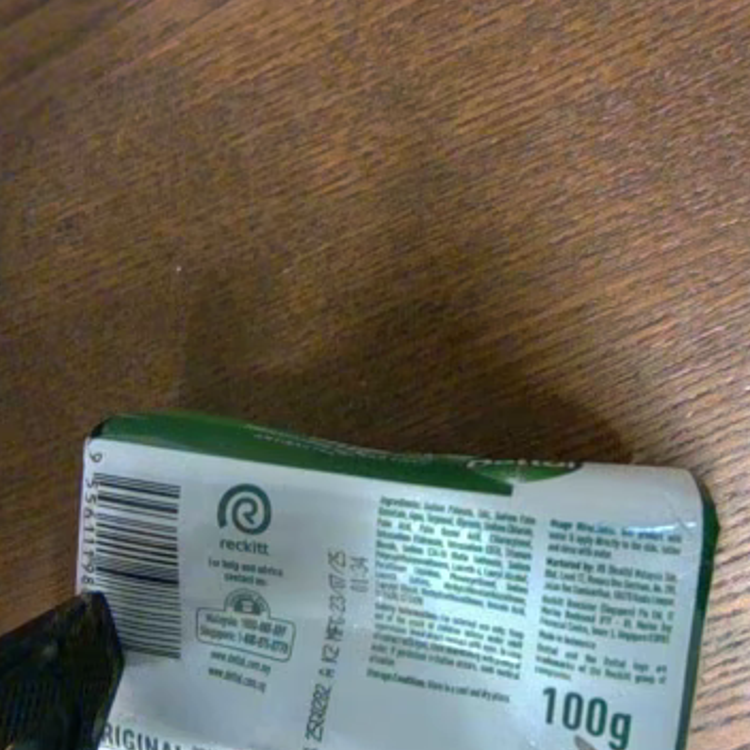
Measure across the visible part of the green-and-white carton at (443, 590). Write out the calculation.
Real size ≈ 8.2 cm
Edge pixels: (79, 587), (706, 593)
Apparent size = √((706 - 79)² + (593 - 587)²) = 627 px
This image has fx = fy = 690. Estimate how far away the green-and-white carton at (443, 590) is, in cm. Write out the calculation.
Depth = focal length · real size / apparent size = 690 · 8.2 / 627 = 9.0 cm
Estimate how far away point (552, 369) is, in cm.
11.4
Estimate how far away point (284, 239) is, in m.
0.115
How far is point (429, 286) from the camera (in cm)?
11.4
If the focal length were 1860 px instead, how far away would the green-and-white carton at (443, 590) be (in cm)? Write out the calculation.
Depth = focal length · real size / apparent size = 1860 · 8.2 / 627 = 24.3 cm
